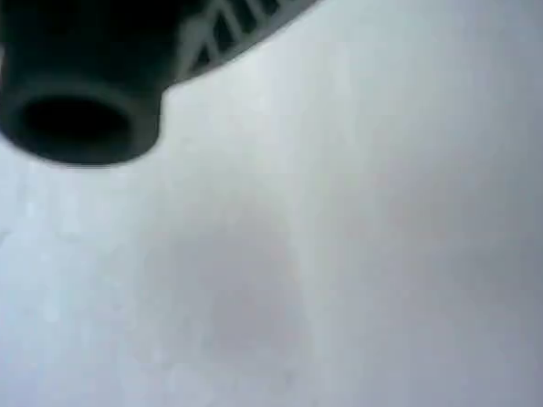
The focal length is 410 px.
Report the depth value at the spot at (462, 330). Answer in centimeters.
21.0
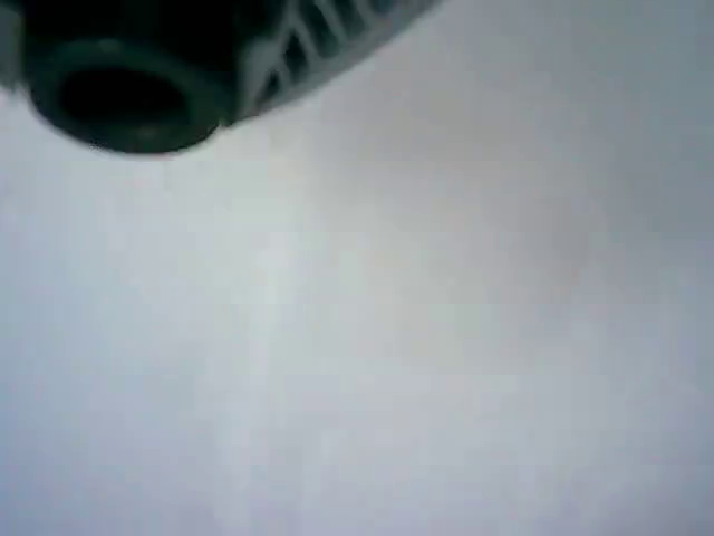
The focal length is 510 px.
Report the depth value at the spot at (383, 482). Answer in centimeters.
18.0
